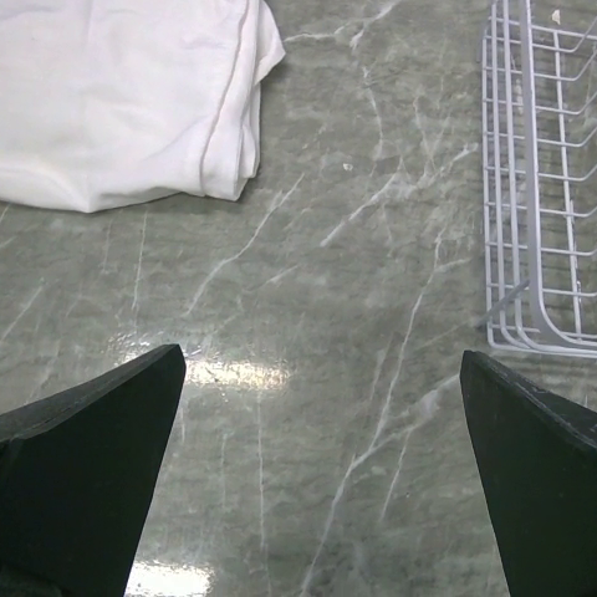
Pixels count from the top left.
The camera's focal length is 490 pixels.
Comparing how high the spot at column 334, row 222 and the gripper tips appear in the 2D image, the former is higher.
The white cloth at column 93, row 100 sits 0.32m from the camera.
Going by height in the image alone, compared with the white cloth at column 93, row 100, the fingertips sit lower.
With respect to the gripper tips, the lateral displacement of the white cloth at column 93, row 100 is 0.16m to the left.
